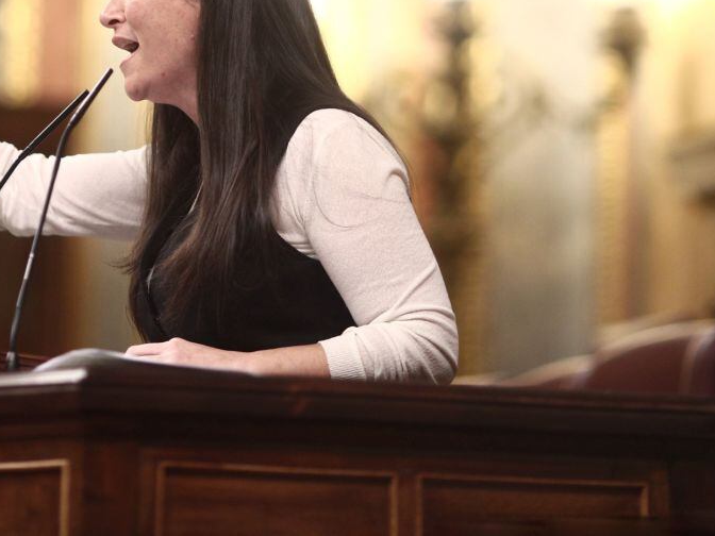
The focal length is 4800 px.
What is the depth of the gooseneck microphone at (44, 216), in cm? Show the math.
Opposite edges: (105, 72), (9, 371)
Actual span across the view ≈ 32.1 cm
Span in the image = √((105 - 9)² + (371 - 72)²) = 314 px
Depth = focal length × actual span / span in the image = 4800 × 32.1 / 314 = 490.7 cm
